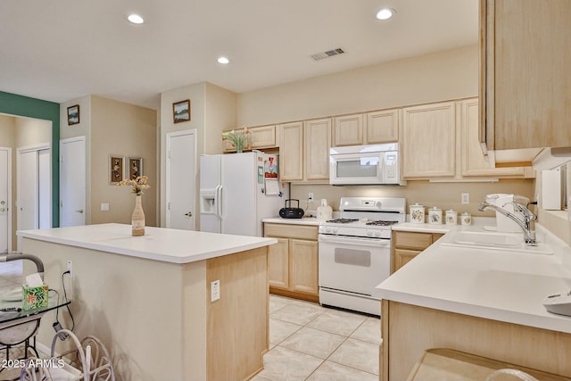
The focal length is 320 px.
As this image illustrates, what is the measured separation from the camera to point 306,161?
3980 mm

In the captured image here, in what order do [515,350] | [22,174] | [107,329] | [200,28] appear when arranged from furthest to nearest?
1. [22,174]
2. [200,28]
3. [107,329]
4. [515,350]

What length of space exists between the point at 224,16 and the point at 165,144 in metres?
2.56

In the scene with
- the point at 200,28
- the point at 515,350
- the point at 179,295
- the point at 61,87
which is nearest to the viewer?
the point at 515,350

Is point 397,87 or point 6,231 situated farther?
point 6,231

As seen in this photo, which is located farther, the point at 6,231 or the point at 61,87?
the point at 6,231

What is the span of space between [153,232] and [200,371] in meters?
1.22

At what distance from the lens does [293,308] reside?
345cm

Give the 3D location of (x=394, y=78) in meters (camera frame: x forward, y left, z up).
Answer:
(3.76, -1.27, 1.30)

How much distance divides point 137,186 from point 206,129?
2105 mm

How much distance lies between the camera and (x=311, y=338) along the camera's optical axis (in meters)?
2.72

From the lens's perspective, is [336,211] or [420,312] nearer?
[420,312]

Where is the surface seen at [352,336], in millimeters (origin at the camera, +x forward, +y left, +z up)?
(2738, -572, -1242)

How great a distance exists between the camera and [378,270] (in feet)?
10.2

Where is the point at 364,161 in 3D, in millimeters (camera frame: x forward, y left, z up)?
(3516, -860, 311)

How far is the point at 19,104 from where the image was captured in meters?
5.01

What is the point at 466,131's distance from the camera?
307 cm

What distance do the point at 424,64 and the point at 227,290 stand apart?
3.21m

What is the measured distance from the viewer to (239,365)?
2014mm

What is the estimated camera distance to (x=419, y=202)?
3.59 meters

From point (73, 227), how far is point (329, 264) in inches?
96.2

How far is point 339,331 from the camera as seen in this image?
2850 millimetres

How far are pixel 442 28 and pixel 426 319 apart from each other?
9.55 feet
